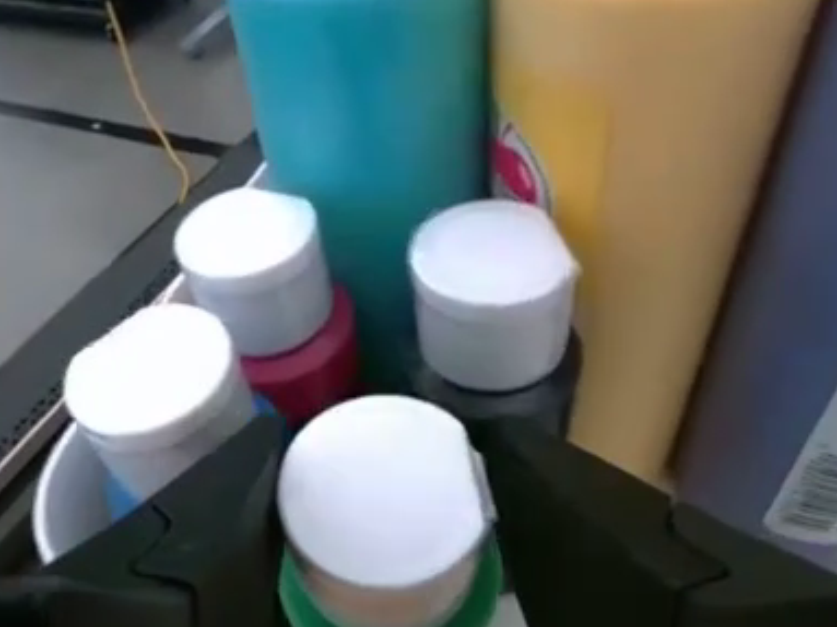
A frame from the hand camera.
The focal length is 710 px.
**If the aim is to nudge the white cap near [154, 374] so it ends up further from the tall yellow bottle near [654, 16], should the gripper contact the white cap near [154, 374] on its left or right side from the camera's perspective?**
Right.

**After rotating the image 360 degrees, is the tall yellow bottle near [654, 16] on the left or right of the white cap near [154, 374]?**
Right.

